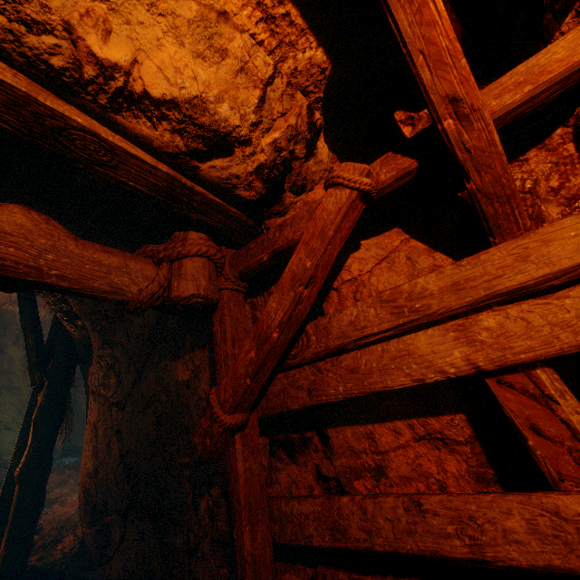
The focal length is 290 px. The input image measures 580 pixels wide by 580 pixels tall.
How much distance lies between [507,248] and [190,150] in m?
1.65

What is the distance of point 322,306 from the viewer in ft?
7.05

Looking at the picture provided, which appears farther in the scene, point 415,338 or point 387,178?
point 387,178

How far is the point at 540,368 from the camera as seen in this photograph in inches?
48.1

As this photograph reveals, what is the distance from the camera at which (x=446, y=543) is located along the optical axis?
1.21 metres

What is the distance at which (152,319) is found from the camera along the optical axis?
3646mm

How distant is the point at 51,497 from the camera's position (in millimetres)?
6168

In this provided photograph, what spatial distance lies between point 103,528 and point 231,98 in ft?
17.4

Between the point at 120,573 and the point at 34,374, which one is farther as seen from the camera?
the point at 34,374

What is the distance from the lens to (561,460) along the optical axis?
44.2 inches

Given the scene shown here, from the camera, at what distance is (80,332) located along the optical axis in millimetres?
4539

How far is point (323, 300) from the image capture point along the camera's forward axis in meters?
2.15

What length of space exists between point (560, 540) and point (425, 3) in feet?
6.56

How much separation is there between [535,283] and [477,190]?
1.58ft

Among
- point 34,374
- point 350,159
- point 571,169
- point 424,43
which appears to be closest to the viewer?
point 424,43

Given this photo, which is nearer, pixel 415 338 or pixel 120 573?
pixel 415 338

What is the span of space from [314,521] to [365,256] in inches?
63.7

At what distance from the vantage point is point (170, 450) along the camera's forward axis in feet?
9.67

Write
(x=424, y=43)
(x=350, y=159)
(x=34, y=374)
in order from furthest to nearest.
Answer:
1. (x=34, y=374)
2. (x=350, y=159)
3. (x=424, y=43)

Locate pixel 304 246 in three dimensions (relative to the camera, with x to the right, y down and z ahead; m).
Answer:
(0.08, -0.25, 1.63)

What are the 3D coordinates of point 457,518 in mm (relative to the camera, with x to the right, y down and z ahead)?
(695, 952, 1206)

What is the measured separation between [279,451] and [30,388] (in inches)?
371

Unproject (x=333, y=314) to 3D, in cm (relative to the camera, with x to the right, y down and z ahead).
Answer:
(27, 16, 181)
